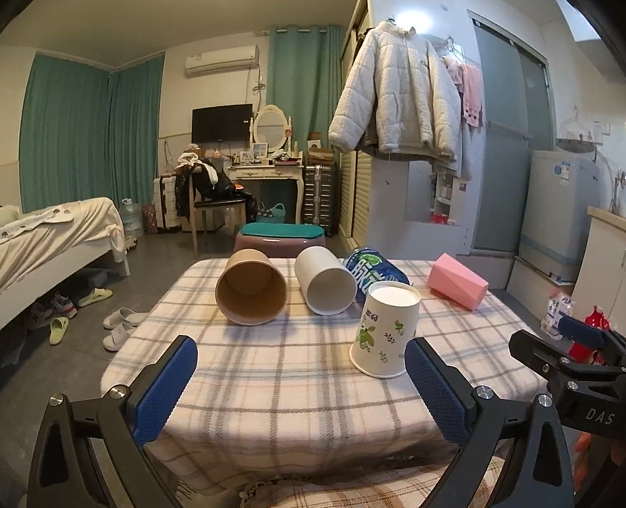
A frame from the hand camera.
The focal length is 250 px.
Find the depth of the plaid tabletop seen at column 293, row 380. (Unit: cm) ~22 cm.
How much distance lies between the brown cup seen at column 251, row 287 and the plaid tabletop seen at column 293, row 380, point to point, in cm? ~17 cm.
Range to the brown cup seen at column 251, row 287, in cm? ~36 cm.
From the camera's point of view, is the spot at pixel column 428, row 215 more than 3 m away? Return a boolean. False
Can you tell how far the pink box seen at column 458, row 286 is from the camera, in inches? ~14 in.
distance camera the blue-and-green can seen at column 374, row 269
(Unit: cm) ~34 cm.
